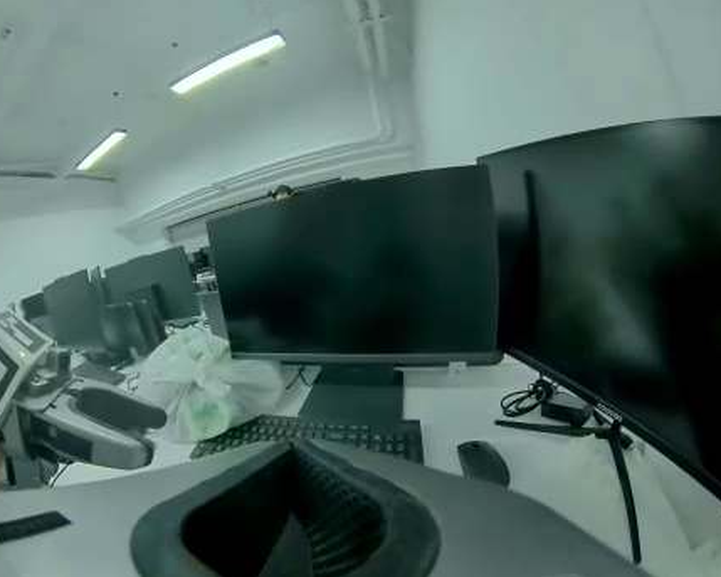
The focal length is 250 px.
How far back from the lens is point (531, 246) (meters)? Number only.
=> 0.42
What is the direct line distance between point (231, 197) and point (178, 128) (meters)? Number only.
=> 1.37
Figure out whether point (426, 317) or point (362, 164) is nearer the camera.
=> point (426, 317)
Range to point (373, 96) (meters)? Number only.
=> 2.58
